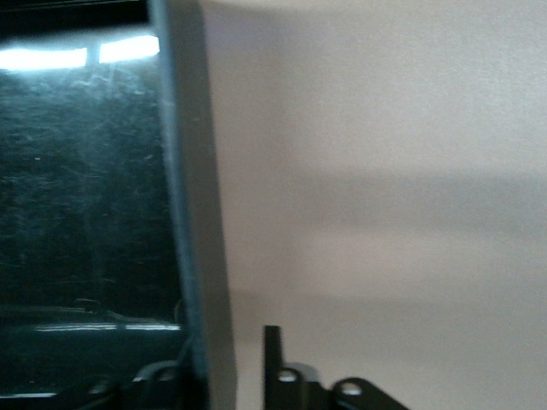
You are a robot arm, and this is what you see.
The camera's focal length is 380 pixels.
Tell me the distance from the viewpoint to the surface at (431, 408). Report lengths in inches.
8.7 inches
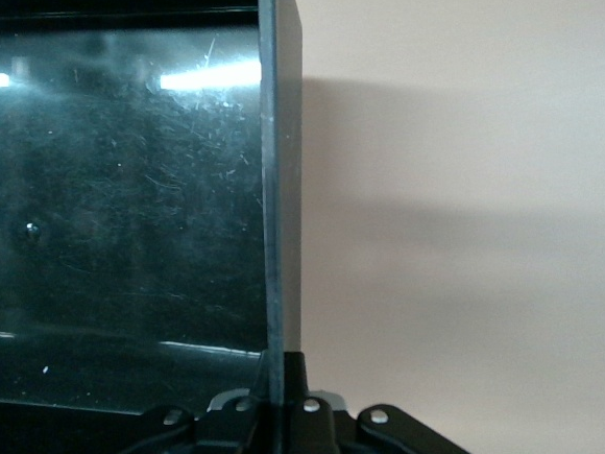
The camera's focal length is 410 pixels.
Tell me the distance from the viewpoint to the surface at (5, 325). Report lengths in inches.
9.8 inches
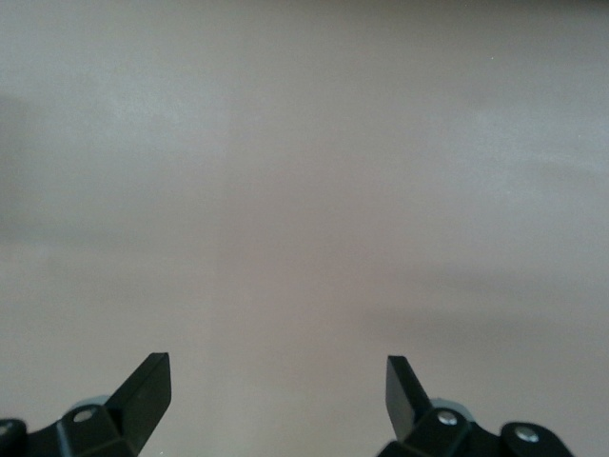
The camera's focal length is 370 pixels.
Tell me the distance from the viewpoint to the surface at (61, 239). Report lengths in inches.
22.4 inches
